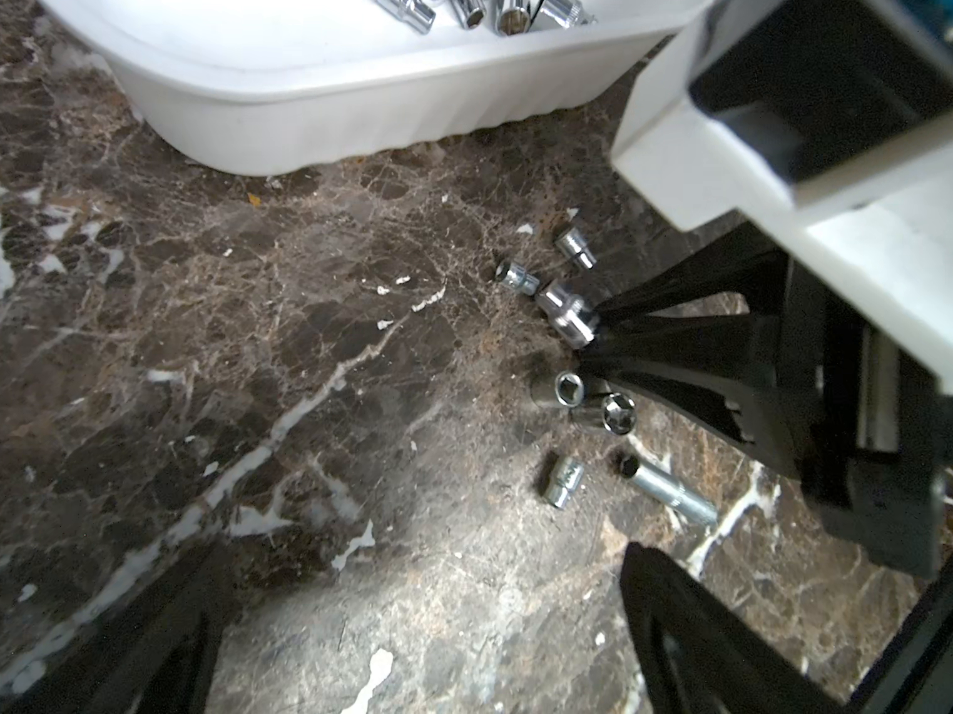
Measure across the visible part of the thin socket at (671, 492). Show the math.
Actual size ~ 5.2 cm
Edges: (620, 460), (717, 521)
Size in the image = sqrt((717 - 620)**2 + (521 - 460)**2) = 115 px
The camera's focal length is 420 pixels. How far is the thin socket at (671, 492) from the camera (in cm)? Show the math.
Distance from the camera = focal length * actual size / size in the image = 420 * 5.2 / 115 = 19.0 cm
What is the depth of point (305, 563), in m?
0.141
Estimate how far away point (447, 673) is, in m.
0.147
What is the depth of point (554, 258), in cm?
19.6
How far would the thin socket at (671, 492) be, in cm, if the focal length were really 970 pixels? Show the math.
Distance from the camera = focal length * actual size / size in the image = 970 * 5.2 / 115 = 43.9 cm
